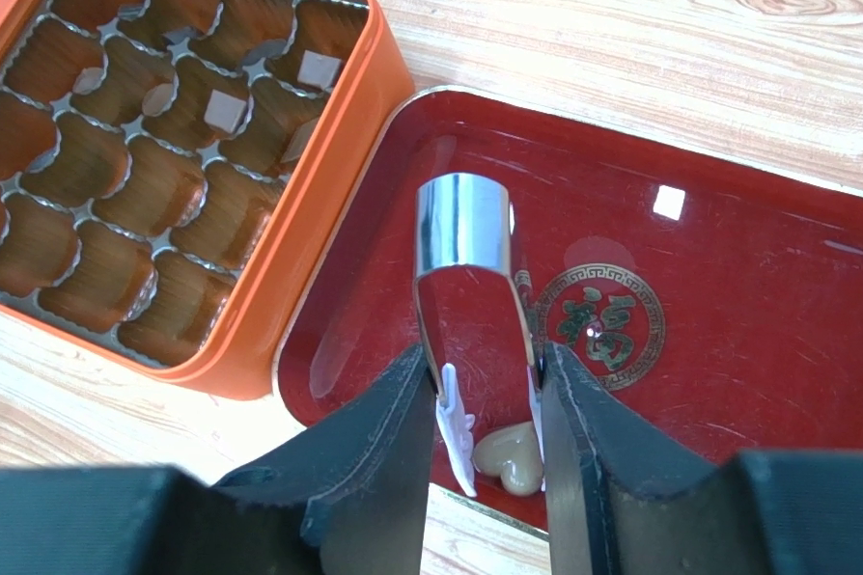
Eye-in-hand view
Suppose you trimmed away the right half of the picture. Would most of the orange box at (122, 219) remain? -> yes
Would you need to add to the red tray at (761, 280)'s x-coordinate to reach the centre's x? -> no
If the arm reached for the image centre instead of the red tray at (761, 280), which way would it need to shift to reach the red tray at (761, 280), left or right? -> right
